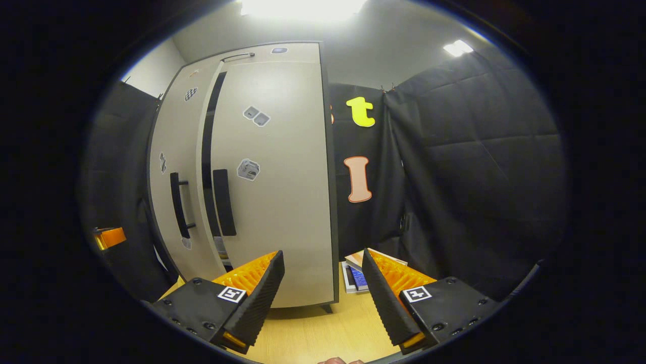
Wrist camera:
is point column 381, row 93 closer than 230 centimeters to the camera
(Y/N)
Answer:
Y.
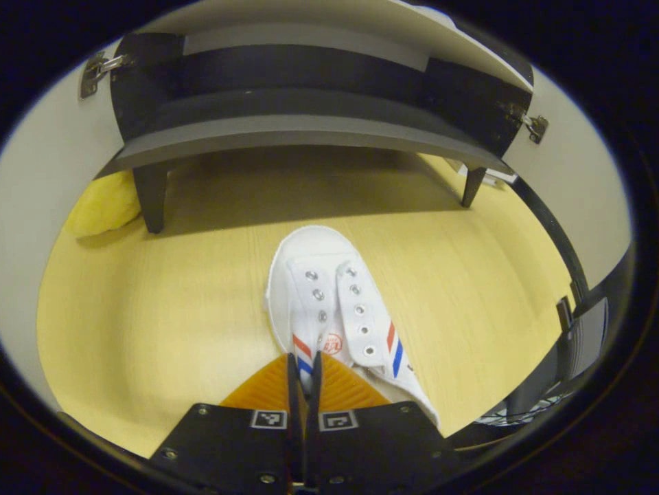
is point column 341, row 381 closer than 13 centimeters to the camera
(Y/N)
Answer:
Y.
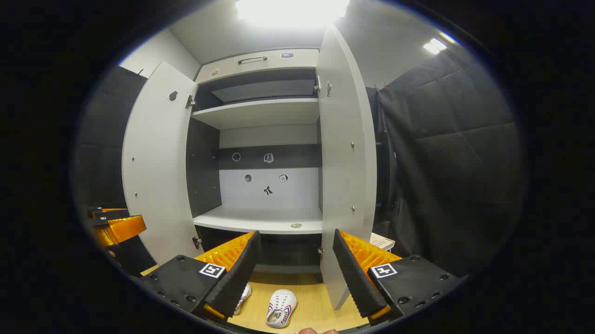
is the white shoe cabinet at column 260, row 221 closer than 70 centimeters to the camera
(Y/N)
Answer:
Y.
